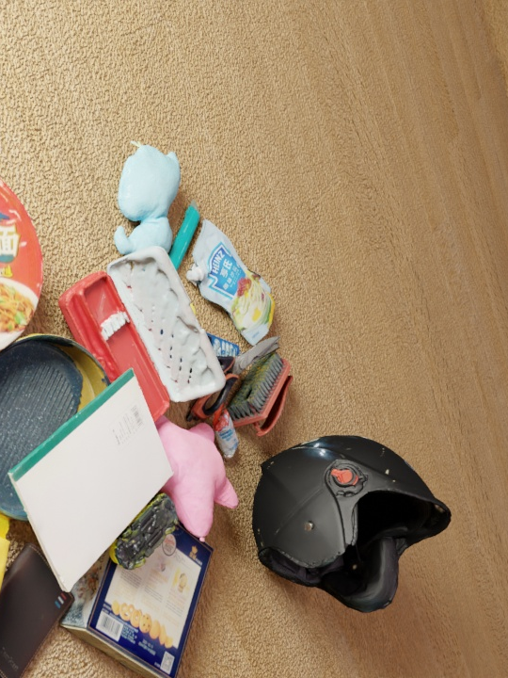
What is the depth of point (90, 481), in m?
0.928
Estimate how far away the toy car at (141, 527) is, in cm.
100.0
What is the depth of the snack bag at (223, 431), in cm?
122.1
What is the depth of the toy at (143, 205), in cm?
113.7
